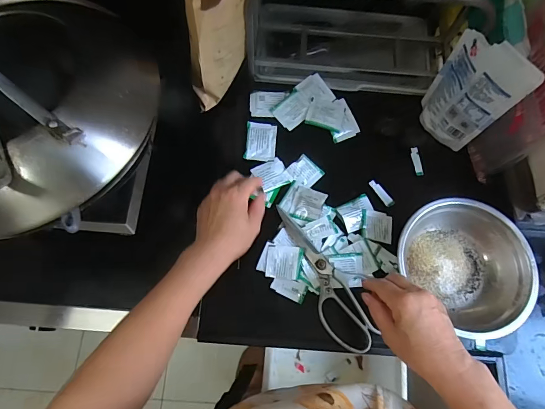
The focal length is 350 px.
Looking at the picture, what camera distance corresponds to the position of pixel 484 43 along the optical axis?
0.434 m

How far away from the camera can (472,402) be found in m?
0.332

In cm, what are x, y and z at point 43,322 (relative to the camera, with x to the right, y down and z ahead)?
(-34.6, 17.8, 53.1)

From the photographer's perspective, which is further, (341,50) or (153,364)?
(341,50)

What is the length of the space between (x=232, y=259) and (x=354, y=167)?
1.644 feet

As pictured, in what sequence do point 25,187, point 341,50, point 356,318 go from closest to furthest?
point 25,187
point 356,318
point 341,50

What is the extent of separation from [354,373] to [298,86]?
0.509 m

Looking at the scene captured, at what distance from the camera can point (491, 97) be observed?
45.3 centimetres

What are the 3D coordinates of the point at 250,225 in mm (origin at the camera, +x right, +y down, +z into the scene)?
(-27, 26, 436)

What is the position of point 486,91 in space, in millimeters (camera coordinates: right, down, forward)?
(277, -147, 454)

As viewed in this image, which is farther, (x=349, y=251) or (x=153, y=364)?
(x=349, y=251)

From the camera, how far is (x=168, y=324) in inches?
14.67

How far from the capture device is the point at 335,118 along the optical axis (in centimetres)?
57.9

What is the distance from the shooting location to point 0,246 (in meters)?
0.467

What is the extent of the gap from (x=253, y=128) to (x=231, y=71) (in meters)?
0.094

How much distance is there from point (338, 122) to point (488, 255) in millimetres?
299

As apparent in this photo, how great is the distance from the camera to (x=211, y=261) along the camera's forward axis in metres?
0.406

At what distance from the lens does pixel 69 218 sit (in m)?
0.355

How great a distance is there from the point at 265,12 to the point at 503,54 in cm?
40.6

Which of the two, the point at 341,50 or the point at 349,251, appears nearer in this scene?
the point at 349,251

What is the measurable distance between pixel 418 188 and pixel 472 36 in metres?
0.339

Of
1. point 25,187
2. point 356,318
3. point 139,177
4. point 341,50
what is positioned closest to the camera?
point 25,187

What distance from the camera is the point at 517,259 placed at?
1.576 feet
